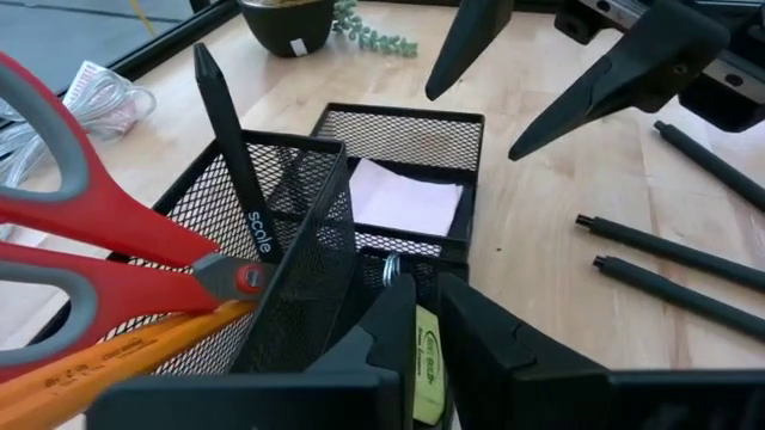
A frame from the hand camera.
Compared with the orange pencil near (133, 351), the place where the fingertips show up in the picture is higher.
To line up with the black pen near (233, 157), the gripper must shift left.
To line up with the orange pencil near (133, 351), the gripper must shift left.
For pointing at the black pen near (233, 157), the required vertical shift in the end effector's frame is up.
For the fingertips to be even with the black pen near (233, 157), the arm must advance 4.7 centimeters.
